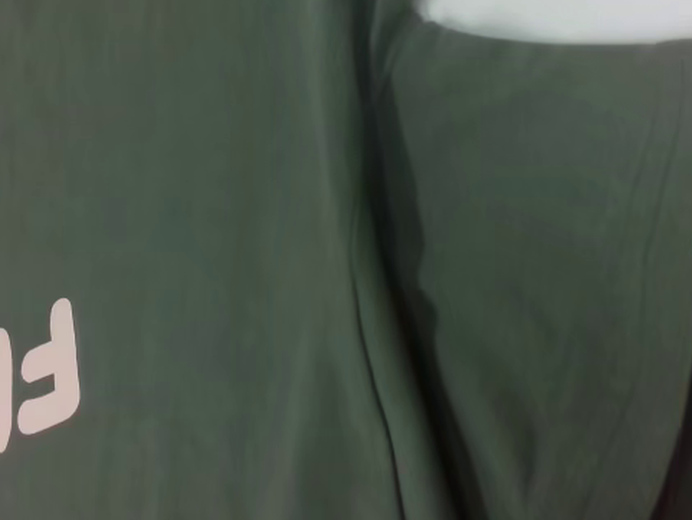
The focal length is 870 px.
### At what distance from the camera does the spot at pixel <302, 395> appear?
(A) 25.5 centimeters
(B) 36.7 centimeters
A

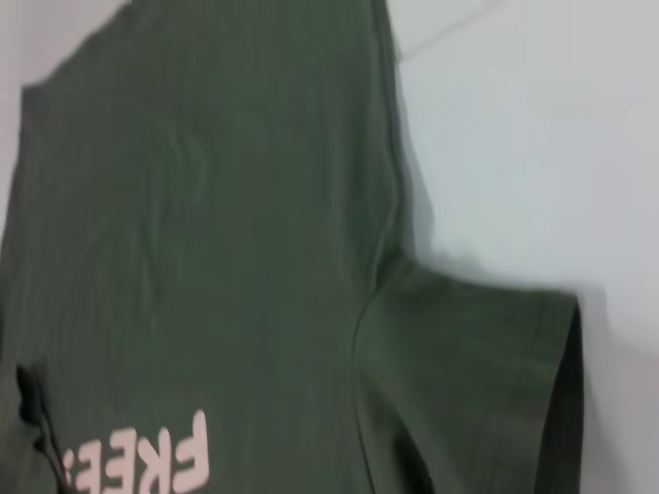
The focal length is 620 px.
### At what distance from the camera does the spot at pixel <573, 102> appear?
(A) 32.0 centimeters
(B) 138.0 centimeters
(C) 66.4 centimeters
A

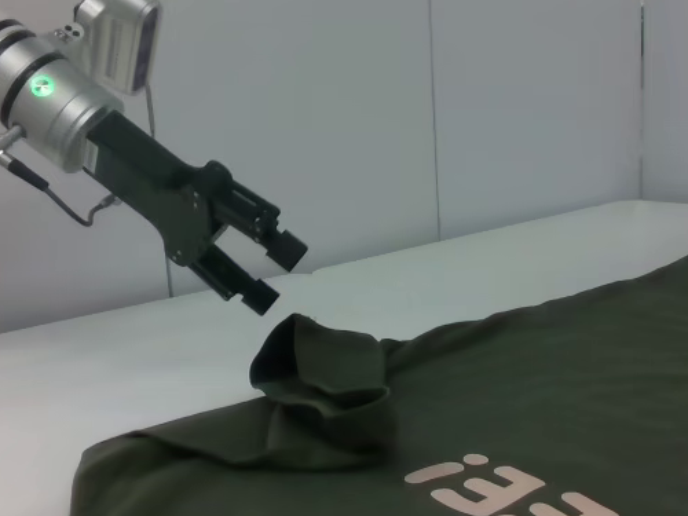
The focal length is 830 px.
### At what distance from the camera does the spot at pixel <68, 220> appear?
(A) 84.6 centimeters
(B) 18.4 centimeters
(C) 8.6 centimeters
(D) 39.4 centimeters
A

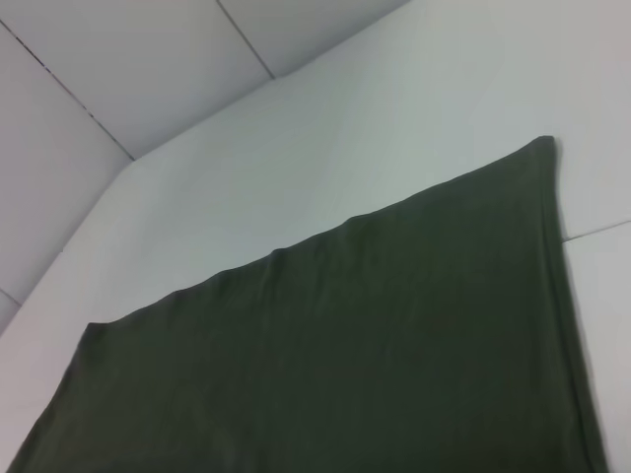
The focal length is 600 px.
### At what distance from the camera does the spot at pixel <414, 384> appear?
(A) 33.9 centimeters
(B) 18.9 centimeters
A

